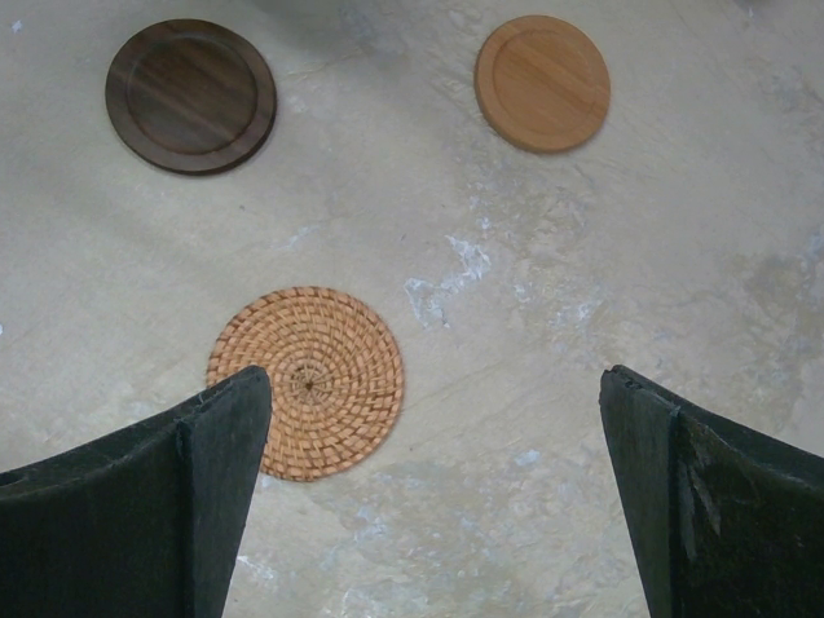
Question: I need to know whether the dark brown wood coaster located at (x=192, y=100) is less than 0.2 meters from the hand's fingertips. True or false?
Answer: false

